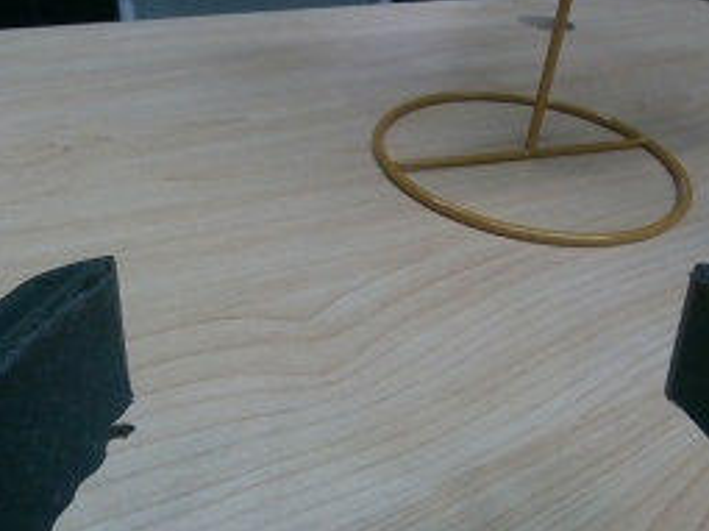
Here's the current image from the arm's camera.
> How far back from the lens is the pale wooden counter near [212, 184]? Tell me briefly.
I'd say 27.4cm.
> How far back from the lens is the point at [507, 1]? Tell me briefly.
I'd say 59.2cm.
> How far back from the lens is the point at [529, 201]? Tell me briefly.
I'd say 28.0cm.
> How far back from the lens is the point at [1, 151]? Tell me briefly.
I'd say 28.5cm.
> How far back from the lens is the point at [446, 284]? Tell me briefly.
I'd say 22.7cm.
